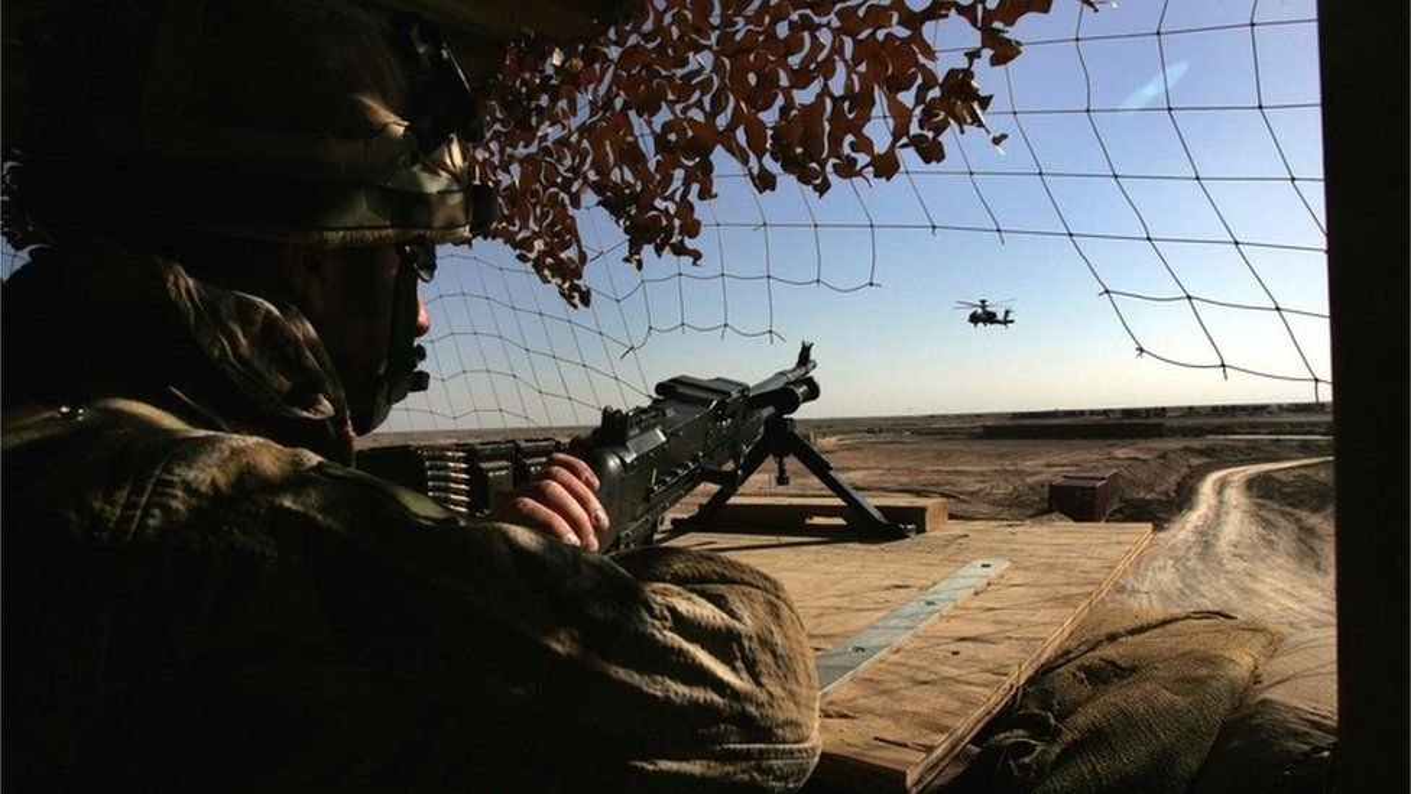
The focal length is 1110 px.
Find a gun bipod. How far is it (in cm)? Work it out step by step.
Location: (814, 462)
Opposite edges: (736, 467), (915, 528)
Size in pixels = sqrt((915 - 736)**2 + (528 - 467)**2) = 189 px
Physical size ~ 36.8 cm
Depth = focal length * physical size / size in pixels = 1110 * 36.8 / 189 = 216.1 cm
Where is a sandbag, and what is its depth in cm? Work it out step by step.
Location: (1121, 706)
Opposite edges: (936, 787), (1280, 631)
Size in pixels = sqrt((1280 - 936)**2 + (787 - 631)**2) = 378 px
Physical size ~ 43.8 cm
Depth = focal length * physical size / size in pixels = 1110 * 43.8 / 378 = 128.6 cm
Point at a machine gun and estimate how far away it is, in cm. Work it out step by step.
Location: (645, 456)
Opposite edges: (363, 469), (910, 525)
Size in pixels = sqrt((910 - 363)**2 + (525 - 469)**2) = 550 px
Physical size ~ 77.2 cm
Depth = focal length * physical size / size in pixels = 1110 * 77.2 / 550 = 155.8 cm
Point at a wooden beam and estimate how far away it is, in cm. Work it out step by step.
Location: (824, 511)
Opposite edges: (712, 519), (943, 511)
Size in pixels = sqrt((943 - 712)**2 + (519 - 511)**2) = 231 px
Physical size ~ 47.9 cm
Depth = focal length * physical size / size in pixels = 1110 * 47.9 / 231 = 230.2 cm
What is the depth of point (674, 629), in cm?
71.6
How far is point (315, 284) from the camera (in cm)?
89.9
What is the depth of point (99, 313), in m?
0.762
